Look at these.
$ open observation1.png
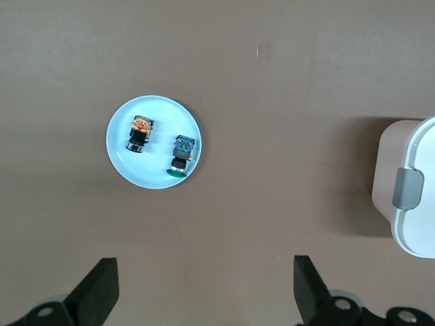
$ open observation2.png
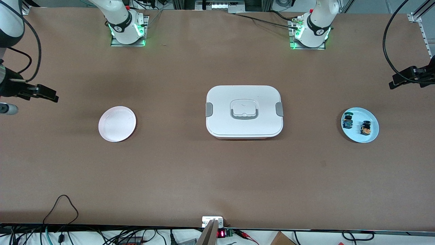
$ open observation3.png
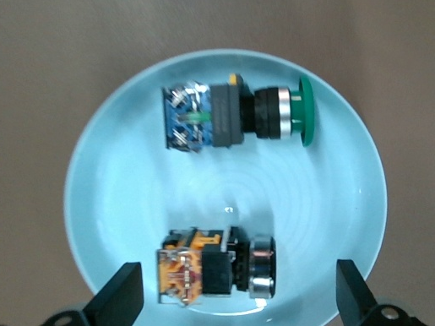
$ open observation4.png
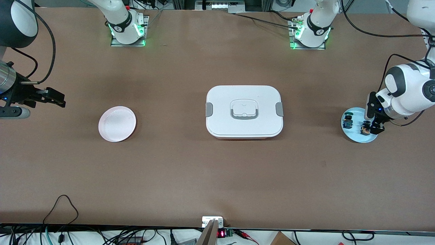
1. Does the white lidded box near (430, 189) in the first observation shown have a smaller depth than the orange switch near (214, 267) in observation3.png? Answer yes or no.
no
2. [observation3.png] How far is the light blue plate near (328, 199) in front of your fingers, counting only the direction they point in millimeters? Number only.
47
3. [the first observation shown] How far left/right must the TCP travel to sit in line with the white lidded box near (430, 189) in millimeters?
right 329
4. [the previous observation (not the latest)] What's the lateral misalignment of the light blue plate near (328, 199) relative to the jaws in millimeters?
right 52
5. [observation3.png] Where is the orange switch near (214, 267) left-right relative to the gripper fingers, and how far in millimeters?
left 16
